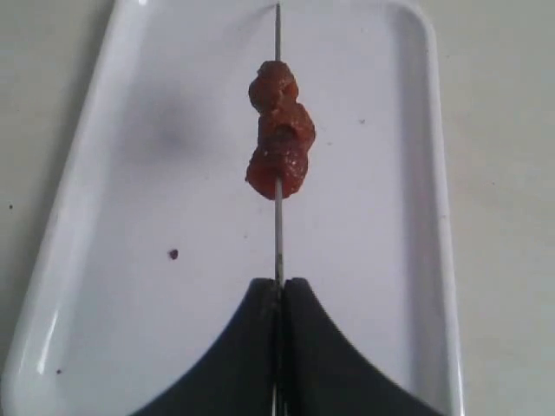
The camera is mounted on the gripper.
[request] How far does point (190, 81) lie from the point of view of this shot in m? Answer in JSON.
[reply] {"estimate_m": 0.250}
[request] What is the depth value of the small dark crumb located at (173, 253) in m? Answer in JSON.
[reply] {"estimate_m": 0.213}
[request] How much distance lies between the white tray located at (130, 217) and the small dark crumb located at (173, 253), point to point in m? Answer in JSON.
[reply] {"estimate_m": 0.030}
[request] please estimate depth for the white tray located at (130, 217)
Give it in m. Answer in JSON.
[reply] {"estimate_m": 0.218}
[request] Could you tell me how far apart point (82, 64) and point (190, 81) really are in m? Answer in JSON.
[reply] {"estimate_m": 0.064}
